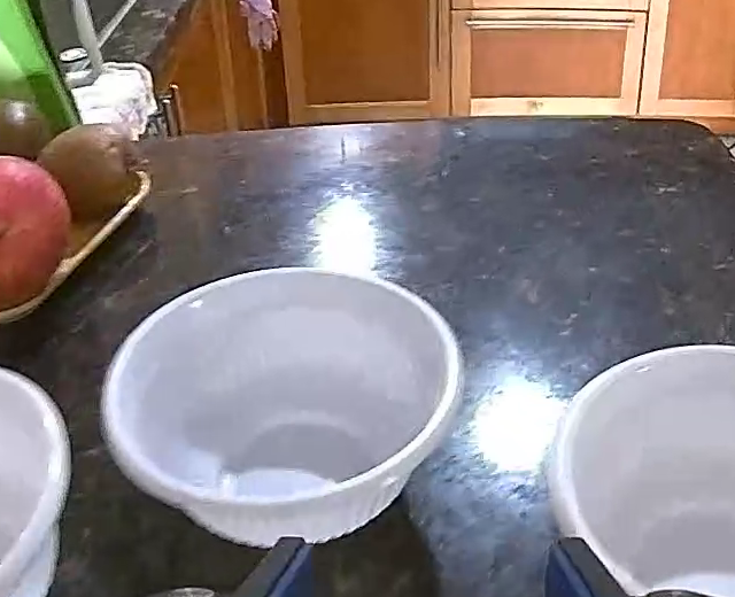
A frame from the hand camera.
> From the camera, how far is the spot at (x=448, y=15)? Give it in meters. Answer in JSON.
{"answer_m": 2.429}
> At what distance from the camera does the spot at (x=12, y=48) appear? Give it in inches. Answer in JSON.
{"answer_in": 21.2}
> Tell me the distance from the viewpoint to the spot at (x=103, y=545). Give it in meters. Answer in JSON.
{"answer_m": 0.314}
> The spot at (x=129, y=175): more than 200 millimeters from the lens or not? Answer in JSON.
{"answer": true}
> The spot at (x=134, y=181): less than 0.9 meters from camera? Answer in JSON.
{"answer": true}
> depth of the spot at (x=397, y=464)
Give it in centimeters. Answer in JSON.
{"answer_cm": 26.0}
